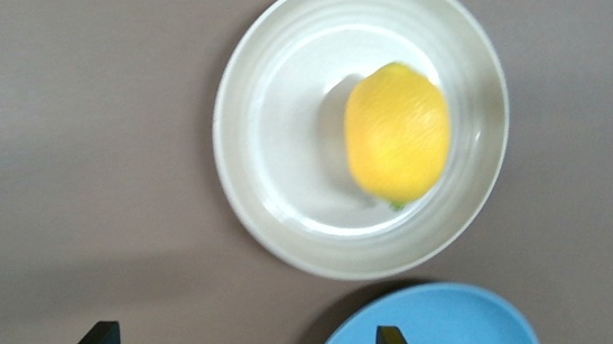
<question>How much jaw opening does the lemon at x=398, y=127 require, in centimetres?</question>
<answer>5.9 cm</answer>
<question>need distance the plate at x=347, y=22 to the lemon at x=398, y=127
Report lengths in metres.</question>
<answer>0.090 m</answer>
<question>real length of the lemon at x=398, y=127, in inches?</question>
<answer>3.4 in</answer>
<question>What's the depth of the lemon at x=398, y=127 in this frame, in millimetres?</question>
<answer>238 mm</answer>
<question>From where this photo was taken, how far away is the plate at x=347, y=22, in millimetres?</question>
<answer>285 mm</answer>
